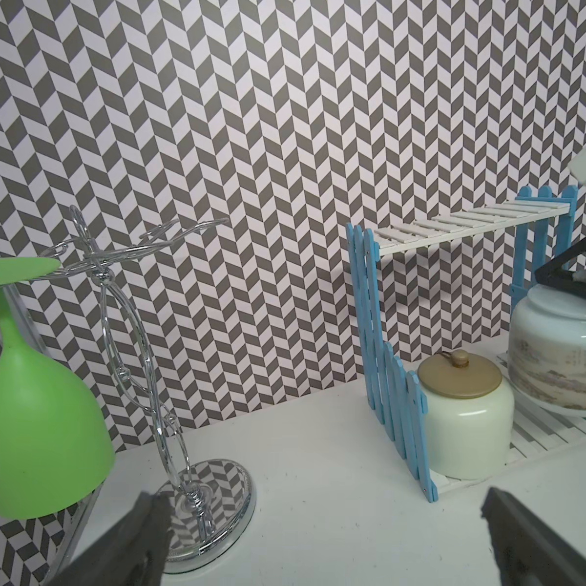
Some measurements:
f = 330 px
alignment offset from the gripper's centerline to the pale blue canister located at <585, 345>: right by 26.8 centimetres, then down by 8.1 centimetres
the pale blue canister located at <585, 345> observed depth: 32.0 centimetres
